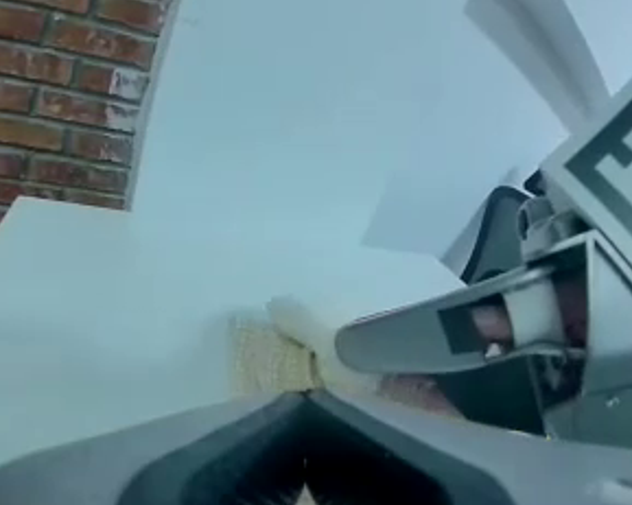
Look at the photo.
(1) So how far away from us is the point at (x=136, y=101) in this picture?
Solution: The depth is 49.5 centimetres.
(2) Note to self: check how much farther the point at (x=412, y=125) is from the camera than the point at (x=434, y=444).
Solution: Roughly 47.3 centimetres.
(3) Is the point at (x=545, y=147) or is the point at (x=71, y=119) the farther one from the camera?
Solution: The farther one is the point at (x=545, y=147).
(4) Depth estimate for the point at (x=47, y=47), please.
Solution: It's 37.5 centimetres away.
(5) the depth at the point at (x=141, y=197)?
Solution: Approximately 41.2 centimetres.
